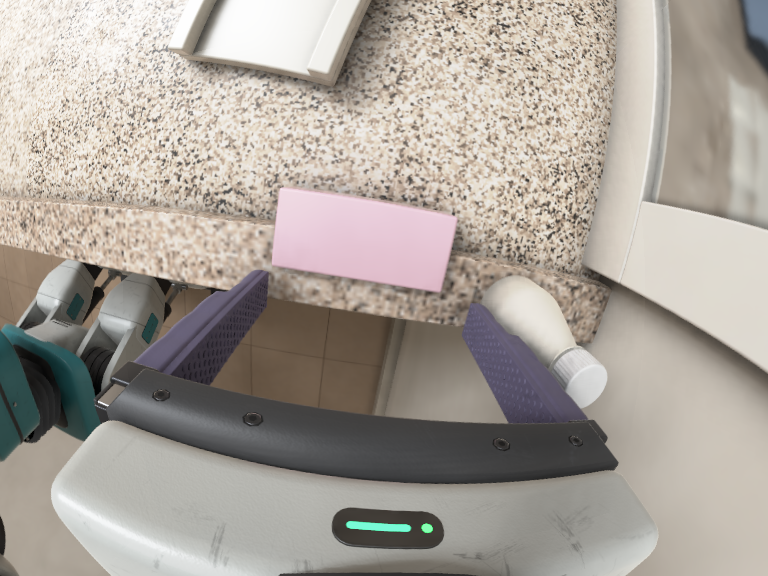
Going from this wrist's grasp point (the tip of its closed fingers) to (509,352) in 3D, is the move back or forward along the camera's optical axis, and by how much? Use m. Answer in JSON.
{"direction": "back", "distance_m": 0.060}

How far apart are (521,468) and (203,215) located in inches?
8.75

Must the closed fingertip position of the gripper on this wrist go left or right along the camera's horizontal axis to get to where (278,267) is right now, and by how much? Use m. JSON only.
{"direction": "left", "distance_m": 0.059}

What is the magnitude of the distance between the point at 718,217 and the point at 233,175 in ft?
0.986

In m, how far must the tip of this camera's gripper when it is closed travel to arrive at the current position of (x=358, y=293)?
0.013

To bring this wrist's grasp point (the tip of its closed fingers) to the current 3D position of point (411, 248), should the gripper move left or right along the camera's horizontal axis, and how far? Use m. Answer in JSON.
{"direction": "right", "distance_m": 0.026}

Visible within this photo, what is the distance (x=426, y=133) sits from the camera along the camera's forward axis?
20.4cm

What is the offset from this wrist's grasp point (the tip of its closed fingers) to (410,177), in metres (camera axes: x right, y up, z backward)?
(0.027, 0.084, -0.006)

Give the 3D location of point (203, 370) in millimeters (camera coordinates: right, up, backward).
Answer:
(-69, -32, -112)

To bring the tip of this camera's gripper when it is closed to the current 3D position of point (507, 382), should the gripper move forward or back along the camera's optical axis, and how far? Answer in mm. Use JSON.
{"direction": "back", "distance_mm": 66}

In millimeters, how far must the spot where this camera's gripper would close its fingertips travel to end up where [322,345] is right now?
1089

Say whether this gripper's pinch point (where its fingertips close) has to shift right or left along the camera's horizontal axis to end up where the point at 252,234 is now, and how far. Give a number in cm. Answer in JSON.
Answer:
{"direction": "left", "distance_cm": 7.5}

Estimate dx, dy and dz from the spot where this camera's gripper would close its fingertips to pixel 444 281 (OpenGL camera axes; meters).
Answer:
(0.050, 0.015, -0.009)

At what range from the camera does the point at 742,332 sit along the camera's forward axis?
0.089 meters

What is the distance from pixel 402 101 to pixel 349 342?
1116 mm

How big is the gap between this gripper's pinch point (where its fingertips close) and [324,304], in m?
0.032

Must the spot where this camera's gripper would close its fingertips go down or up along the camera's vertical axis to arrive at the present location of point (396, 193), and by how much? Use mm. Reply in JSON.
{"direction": "up", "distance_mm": 74}

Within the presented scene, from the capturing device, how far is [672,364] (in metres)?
0.151

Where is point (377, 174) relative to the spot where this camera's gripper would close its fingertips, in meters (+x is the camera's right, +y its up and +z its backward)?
(0.005, 0.086, -0.004)

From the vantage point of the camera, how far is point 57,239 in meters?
0.190
